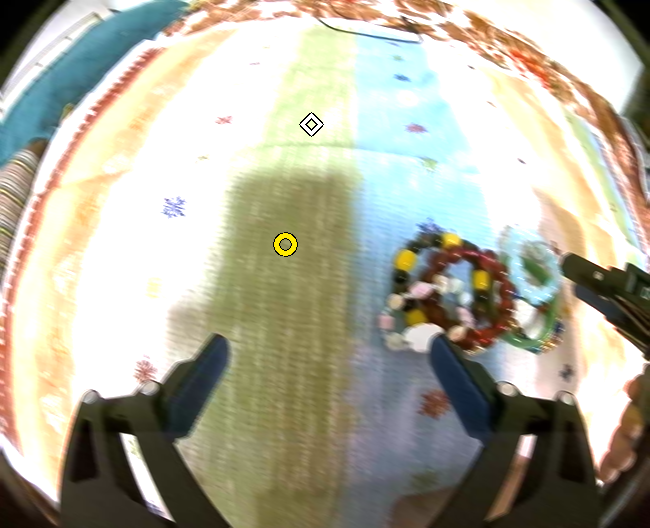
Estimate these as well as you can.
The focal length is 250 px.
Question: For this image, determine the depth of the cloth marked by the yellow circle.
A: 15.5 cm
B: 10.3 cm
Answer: A

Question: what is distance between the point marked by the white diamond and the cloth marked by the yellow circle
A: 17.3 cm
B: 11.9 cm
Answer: B

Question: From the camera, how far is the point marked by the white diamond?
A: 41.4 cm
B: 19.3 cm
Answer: B

